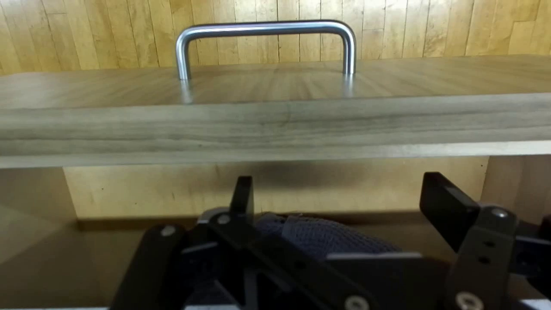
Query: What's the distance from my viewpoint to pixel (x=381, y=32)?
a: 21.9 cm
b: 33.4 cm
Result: a
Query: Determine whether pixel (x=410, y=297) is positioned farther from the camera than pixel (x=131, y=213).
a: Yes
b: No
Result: b
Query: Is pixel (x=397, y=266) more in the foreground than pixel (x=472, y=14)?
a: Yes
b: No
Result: a
